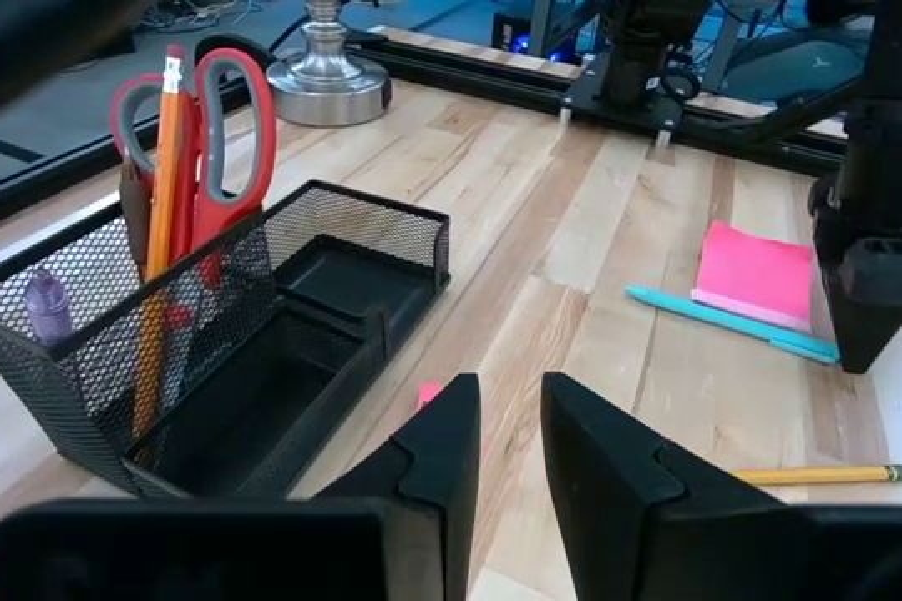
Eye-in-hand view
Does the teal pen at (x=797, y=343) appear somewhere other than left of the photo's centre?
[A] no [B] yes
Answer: [B] yes
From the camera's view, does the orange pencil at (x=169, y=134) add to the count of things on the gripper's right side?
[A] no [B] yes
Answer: [A] no
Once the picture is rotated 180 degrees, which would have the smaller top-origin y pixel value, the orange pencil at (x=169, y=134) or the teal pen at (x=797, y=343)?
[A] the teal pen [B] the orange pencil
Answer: [A] the teal pen
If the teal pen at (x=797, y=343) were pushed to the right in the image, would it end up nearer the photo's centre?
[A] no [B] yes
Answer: [A] no
